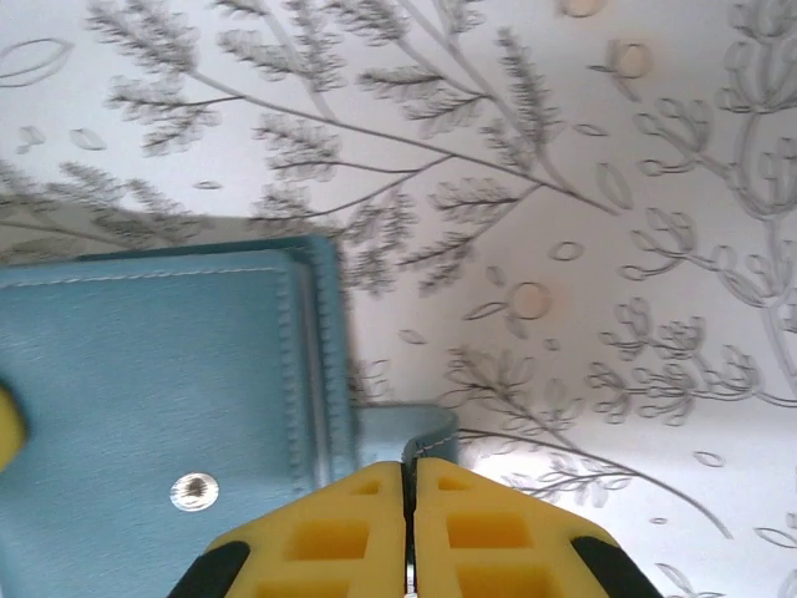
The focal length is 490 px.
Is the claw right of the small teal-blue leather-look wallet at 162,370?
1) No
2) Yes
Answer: 2) Yes
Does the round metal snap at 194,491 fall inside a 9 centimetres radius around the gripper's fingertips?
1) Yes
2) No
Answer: 1) Yes
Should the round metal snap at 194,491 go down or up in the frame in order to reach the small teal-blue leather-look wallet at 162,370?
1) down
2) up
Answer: 2) up
